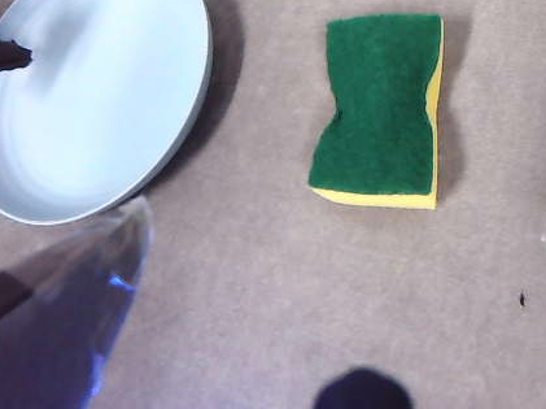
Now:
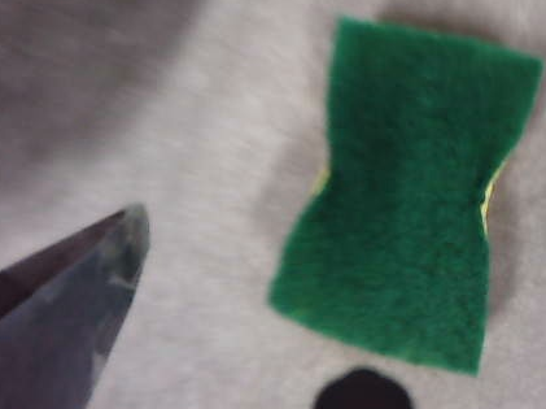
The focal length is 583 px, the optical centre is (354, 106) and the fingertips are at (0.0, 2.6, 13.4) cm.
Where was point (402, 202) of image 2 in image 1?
[374, 108]
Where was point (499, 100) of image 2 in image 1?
[420, 41]
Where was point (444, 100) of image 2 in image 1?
[387, 48]
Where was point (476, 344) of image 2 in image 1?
[427, 174]
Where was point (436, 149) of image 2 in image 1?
[388, 76]
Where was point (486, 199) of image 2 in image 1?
[428, 103]
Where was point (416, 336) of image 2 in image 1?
[392, 177]
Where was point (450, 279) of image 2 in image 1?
[407, 143]
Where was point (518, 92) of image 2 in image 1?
[430, 35]
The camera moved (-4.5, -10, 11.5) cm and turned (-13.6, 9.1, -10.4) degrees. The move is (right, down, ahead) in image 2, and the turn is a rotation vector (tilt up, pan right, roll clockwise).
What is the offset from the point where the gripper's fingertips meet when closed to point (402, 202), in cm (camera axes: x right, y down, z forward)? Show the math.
Same point in image 1: (374, 108)
Lens distortion: small
Without the rotation = (374, 108) rotated by (13.6, -9.1, 10.4) degrees = (293, -38)
Disparity in y = -38 - 202 = -240 px
Pixels from centre = -38 - 106 = -144 px
Depth = (focal length * move down - pixels from centre * move ahead) / disparity = (583 * (-10) - (-144) * 11.5) / (-240) = (-5830 - (-1656)) / (-240) = -4174 / (-240) = 17.4 cm
Right of the camera = (x - centre x) * depth / focal length = (402 - 354) * 17.4 / 583 = 1.4 cm
Down from the camera = (y - centre y) * depth / focal length = (202 - 106) * 17.4 / 583 = 2.9 cm
From the fingertips = (right, down, depth) - fingertips = (1.4, 2.9, 17.4) - (0.0, 2.6, 13.4) = (1.4, 0.3, 4.0) cm
Would closing now pinch that exact spot? no
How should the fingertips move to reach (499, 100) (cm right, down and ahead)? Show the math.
Same point in image 1: (420, 41)
Lens distortion: small
Without the rotation = (420, 41) rotated by (13.6, -9.1, 10.4) degrees = (352, -99)
Disparity in y = -99 - 100 = -199 px
Pixels from centre = -99 - 106 = -205 px
Depth = (focal length * move down - pixels from centre * move ahead) / disparity = (583 * (-10) - (-205) * 11.5) / (-199) = (-5830 - (-2357.5)) / (-199) = -3472.5 / (-199) = 17.4 cm
Right of the camera = (x - centre x) * depth / focal length = (499 - 354) * 17.4 / 583 = 4.3 cm
Down from the camera = (y - centre y) * depth / focal length = (100 - 106) * 17.4 / 583 = -0.2 cm
From the fingertips = (right, down, depth) - fingertips = (4.3, -0.2, 17.4) - (0.0, 2.6, 13.4) = (4.3, -2.8, 4.0) cm
Would closing now pinch that exact spot? no
